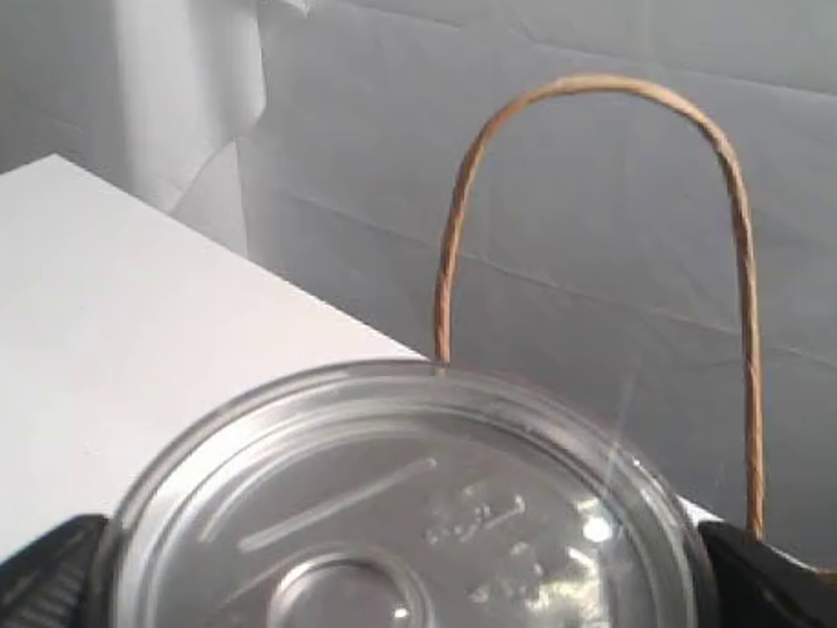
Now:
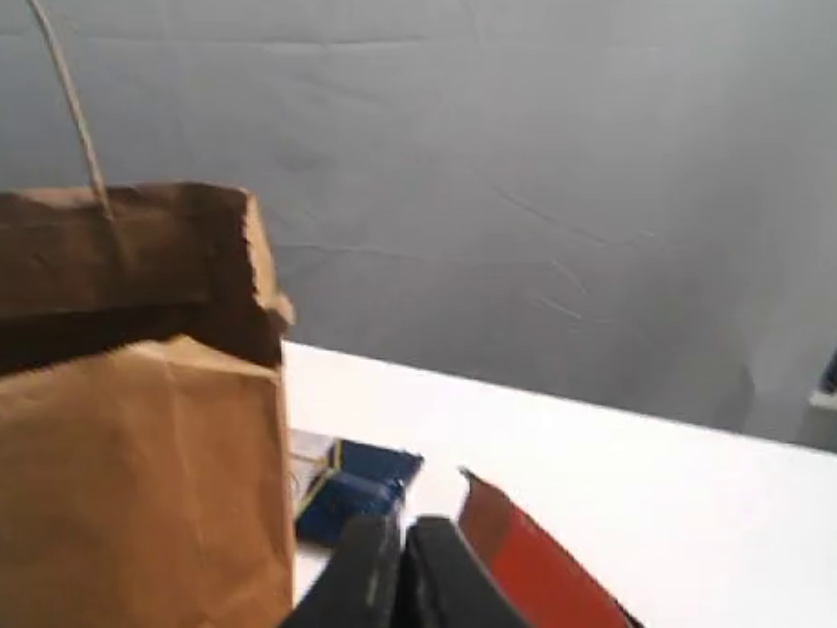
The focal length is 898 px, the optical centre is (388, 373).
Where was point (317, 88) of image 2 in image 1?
[821, 150]
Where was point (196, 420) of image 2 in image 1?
out of view
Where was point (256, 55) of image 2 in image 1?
[750, 96]
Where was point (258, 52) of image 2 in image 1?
[755, 92]
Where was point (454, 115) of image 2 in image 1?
out of view
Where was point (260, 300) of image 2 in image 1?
out of view
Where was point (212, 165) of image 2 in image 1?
[642, 215]
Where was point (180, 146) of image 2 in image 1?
[608, 186]
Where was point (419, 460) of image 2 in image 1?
out of view
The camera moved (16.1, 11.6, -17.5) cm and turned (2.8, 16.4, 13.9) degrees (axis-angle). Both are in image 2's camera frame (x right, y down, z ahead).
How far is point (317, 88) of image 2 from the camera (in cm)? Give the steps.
Match in image 1: (821, 150)
Lens distortion: small
Corrected for the turn = (821, 150) rotated by (-2.8, -16.4, -13.9) degrees = (482, 153)
Shift in x = 482 - 317 = 165 px
Pixels from centre = 482 - 388 = 94 px
Depth = (focal length × move right - pixels from centre × move ahead) / shift = (898 × 16.1 - 94 × (-17.5)) / 165 = (14457.8 - (-1645)) / 165 = 16102.8 / 165 = 97.6 cm
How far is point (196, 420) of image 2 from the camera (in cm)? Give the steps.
Match in image 1: out of view, so can't triangulate
Depth by eye ≈ 31.2 cm
